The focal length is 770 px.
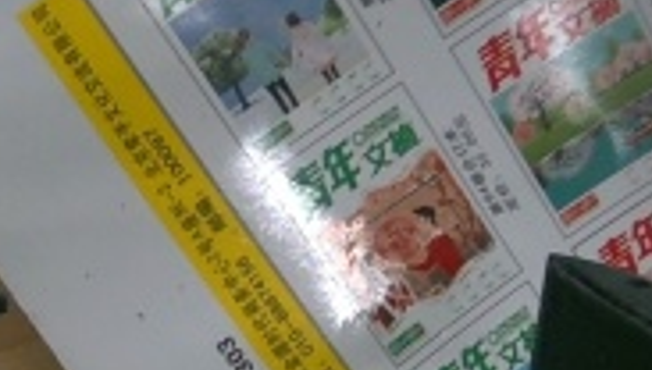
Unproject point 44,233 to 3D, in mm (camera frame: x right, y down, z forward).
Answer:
(-41, 7, 106)

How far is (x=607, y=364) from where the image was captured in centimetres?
8.5

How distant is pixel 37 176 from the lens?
107 millimetres

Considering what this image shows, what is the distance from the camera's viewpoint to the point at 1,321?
0.428 feet

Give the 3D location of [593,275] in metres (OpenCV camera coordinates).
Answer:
(0.028, 0.010, 0.089)

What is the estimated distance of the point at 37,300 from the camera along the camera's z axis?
0.320 feet

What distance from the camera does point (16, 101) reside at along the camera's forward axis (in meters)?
0.106

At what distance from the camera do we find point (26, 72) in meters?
0.107

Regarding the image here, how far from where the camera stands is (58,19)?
0.358ft

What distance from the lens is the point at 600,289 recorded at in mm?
87

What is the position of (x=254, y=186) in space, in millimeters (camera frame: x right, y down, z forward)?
(-11, 0, 121)

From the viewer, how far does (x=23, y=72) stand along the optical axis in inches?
4.21
